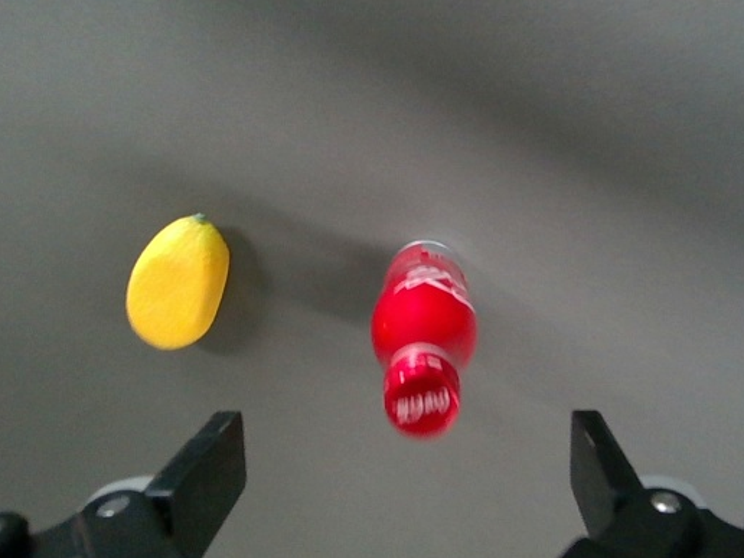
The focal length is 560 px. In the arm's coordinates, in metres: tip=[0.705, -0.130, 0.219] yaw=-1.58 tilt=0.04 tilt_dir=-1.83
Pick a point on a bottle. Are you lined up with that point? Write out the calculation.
Bottle: pixel (423, 325)
Going straight down, the gripper lands at: (405, 358)
Error right in the image ≈ 0.007 m
Error up in the image ≈ 0.003 m
Image right, in the arm's axes = (cos(yaw), sin(yaw)) = (cos(-1.58), sin(-1.58)) = (-0.009, -1.000)
Image up, in the arm's axes = (-sin(yaw), cos(yaw)) = (1.000, -0.009)
Move = error right × image right + error up × image up = 0.007 × (-0.009, -1.000) + 0.003 × (1.000, -0.009) = (0.003, -0.007) m
New position = tip + move = (0.705, -0.130) + (0.003, -0.007) = (0.708, -0.137) m
Length of the move = √(0.003² + (-0.007)²) = 0.008 m
Lined up (within 0.02 m)? 0.008 < 0.02, so yes
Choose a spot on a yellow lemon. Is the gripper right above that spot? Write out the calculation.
Yellow lemon: pixel (180, 284)
Going straight down, the gripper lands at: (405, 358)
Error right in the image ≈ -0.132 m
Error up in the image ≈ 0.002 m
Image right, in the arm's axes = (cos(yaw), sin(yaw)) = (cos(-1.58), sin(-1.58)) = (-0.009, -1.000)
Image up, in the arm's axes = (-sin(yaw), cos(yaw)) = (1.000, -0.009)
Move = error right × image right + error up × image up = -0.132 × (-0.009, -1.000) + 0.002 × (1.000, -0.009) = (0.003, 0.132) m
New position = tip + move = (0.705, -0.130) + (0.003, 0.132) = (0.708, 0.002) m
Length of the move = √(0.003² + 0.132²) = 0.132 m
Lined up (within 0.02 m)? 0.132 ≥ 0.02, so no
